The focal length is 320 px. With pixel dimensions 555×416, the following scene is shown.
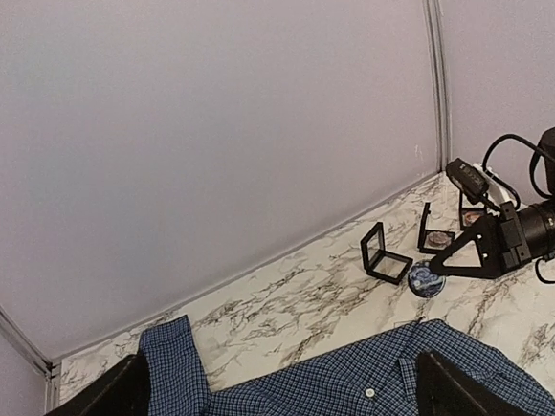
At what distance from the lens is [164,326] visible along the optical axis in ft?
1.92

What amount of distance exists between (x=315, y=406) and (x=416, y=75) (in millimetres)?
775

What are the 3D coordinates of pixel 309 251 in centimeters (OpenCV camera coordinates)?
(7.0, 9.5, 70.4)

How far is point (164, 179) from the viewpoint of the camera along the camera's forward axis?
1.864ft

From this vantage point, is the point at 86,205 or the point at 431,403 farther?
the point at 86,205

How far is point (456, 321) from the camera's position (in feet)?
1.46

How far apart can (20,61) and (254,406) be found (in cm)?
64.6

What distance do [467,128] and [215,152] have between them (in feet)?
2.20

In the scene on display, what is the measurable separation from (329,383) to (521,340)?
1.008ft

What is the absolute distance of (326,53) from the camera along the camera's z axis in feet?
2.02

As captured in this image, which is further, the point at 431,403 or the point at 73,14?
the point at 73,14

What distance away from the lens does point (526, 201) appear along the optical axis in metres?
0.66

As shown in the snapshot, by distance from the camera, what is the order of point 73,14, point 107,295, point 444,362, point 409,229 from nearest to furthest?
point 444,362
point 73,14
point 107,295
point 409,229

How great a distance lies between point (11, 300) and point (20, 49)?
19.16 inches

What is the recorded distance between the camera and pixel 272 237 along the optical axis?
713 millimetres

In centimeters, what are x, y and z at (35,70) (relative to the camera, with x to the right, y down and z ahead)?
(-40.1, -22.8, 39.8)

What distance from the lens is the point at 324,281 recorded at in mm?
612

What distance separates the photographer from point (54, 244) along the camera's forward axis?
1.666ft

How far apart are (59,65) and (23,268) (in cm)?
38.6

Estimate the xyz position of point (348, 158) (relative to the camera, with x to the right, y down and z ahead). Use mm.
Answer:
(165, -115, 730)

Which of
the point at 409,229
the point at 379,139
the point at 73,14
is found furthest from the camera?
the point at 379,139

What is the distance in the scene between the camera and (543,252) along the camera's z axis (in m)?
0.25

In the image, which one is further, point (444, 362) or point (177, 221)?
point (177, 221)
